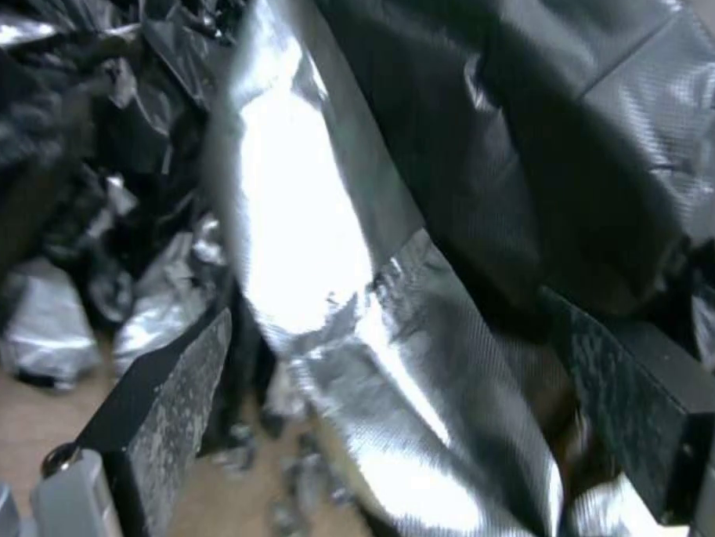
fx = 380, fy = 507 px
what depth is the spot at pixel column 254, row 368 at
About 51.5 cm.
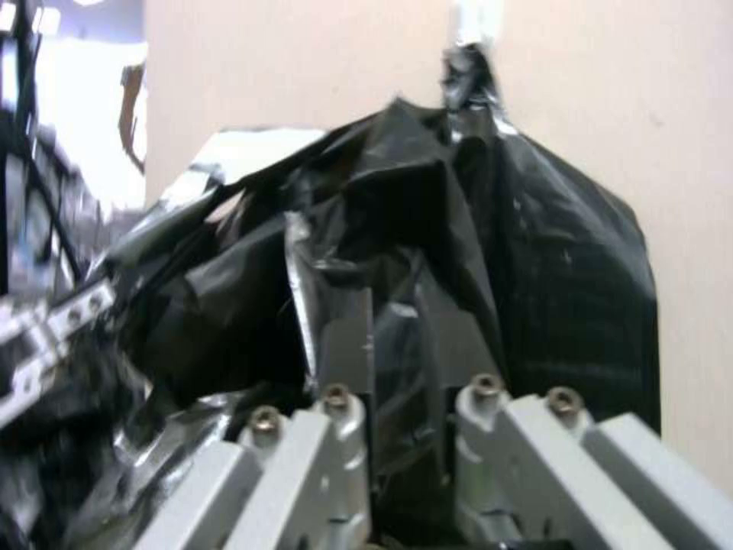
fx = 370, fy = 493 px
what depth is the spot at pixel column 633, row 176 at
About 33.8 cm.
